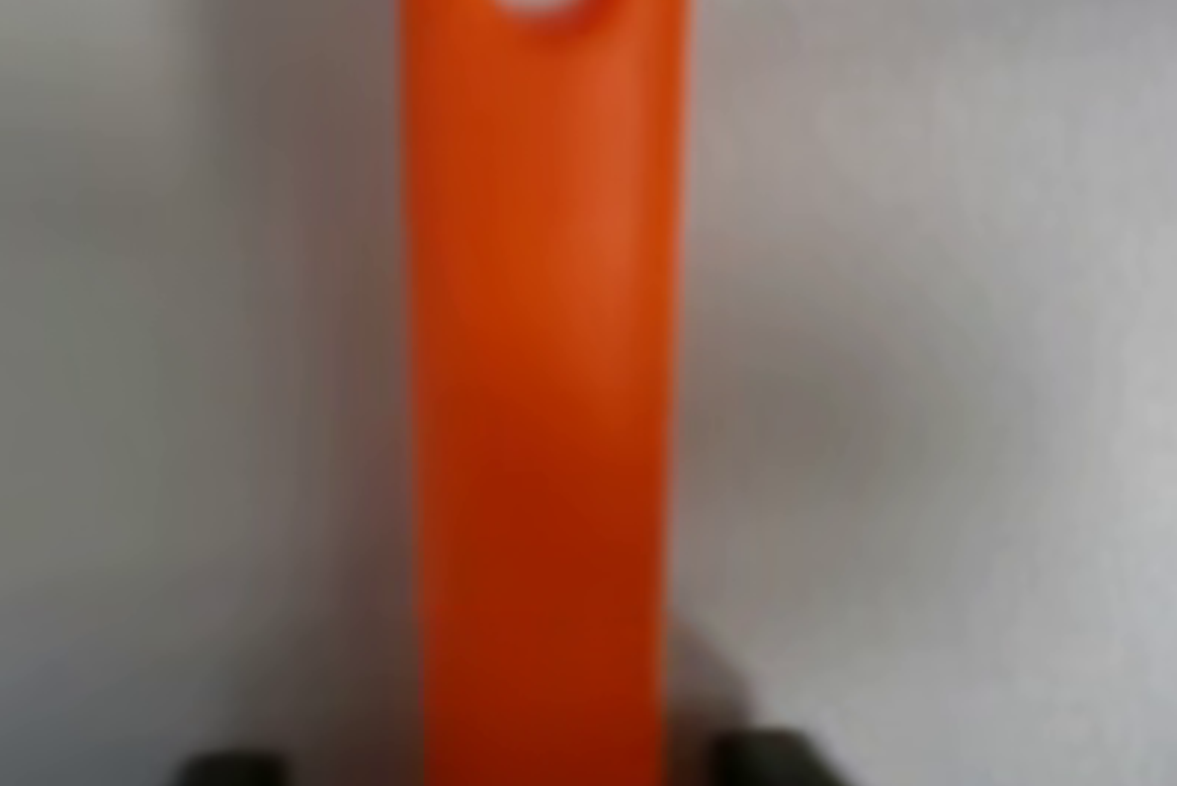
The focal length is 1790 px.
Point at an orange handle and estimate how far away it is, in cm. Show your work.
Pixel: (544, 401)
Opposite edges: (413, 450), (668, 450)
Size in the image = 668 - 413 = 255 px
Physical size ~ 1.4 cm
Depth = focal length * physical size / size in the image = 1790 * 1.4 / 255 = 9.8 cm
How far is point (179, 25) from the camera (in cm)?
10.6
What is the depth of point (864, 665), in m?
0.118
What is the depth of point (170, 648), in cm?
11.7
